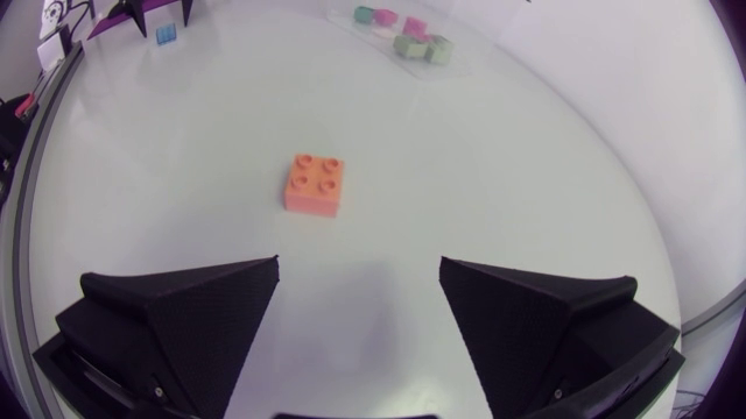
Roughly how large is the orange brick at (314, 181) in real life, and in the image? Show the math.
Actual span ≈ 3.5 cm
Endpoints: (309, 213), (318, 157)
Span in the image = √((318 - 309)² + (213 - 157)²) = 57 px
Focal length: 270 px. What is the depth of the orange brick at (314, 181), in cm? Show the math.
Distance from the camera = focal length × actual span / span in the image = 270 × 3.5 / 57 = 16.6 cm
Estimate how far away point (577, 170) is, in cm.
27.7
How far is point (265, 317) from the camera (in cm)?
12.0
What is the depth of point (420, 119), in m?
0.242
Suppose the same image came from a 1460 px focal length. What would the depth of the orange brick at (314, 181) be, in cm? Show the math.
Distance from the camera = focal length × actual span / span in the image = 1460 × 3.5 / 57 = 89.6 cm
